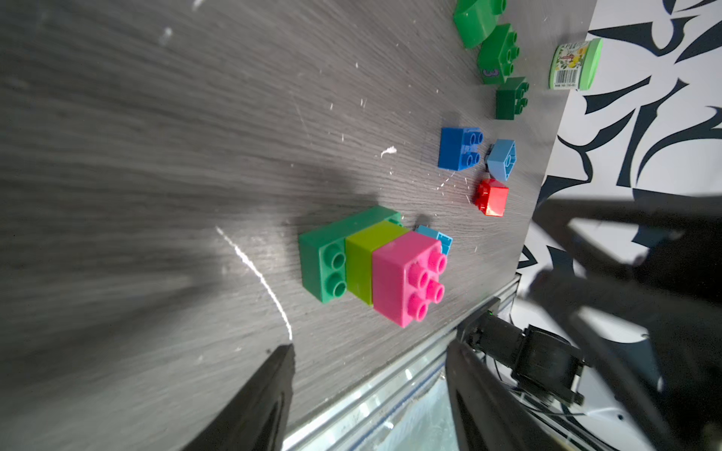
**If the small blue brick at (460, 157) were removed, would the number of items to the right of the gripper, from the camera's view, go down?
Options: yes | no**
yes

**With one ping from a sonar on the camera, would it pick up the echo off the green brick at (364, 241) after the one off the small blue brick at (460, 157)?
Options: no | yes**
no

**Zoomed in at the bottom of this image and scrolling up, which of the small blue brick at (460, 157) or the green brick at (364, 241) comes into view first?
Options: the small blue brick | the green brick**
the green brick

